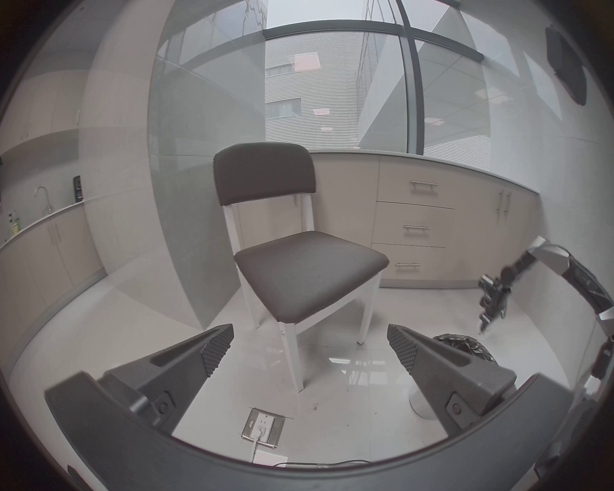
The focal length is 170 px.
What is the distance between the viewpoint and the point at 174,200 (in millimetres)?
520

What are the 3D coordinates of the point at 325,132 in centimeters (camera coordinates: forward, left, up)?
(114.3, -14.1, 89.6)

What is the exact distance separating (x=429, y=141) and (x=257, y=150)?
125.2 centimetres

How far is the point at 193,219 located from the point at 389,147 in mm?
1388

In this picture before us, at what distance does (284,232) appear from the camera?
92.7 cm

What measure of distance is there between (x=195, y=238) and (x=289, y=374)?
27.34 inches

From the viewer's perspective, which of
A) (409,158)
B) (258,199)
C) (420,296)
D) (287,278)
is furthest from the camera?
(420,296)

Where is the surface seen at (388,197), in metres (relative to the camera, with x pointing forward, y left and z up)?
(0.747, -0.396, 0.238)

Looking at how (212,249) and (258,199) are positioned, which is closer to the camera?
(258,199)

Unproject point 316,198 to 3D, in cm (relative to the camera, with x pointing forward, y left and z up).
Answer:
(81.5, -4.7, 24.1)

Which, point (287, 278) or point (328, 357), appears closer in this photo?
point (287, 278)

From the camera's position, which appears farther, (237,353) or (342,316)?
(342,316)

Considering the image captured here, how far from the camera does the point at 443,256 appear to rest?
0.81m

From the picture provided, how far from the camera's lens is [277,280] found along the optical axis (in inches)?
14.97

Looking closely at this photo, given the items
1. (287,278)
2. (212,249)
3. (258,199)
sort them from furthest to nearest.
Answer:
(212,249) > (258,199) > (287,278)

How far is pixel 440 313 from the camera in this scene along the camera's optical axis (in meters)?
0.76

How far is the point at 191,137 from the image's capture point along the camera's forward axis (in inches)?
20.76

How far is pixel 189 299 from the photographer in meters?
0.62

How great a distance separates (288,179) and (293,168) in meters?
0.05

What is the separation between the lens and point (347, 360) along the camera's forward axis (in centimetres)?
59.3

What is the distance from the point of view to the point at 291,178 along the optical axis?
0.60 m

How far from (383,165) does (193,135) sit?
2.822 ft

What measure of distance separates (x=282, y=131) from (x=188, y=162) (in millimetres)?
917
